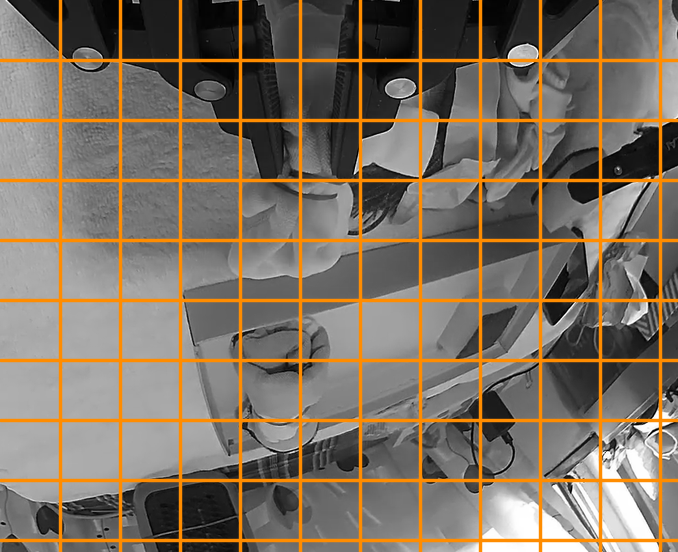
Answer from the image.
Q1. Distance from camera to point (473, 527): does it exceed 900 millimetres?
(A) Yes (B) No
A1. (B)

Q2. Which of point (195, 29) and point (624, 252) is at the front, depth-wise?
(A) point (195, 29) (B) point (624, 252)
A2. (A)

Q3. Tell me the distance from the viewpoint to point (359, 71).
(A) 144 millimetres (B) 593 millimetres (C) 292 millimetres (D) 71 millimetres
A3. (D)

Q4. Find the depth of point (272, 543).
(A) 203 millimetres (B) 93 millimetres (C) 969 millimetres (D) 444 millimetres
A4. (D)

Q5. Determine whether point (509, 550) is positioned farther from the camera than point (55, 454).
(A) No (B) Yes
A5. (B)

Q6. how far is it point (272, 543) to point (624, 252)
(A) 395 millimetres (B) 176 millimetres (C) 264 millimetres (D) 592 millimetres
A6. (D)

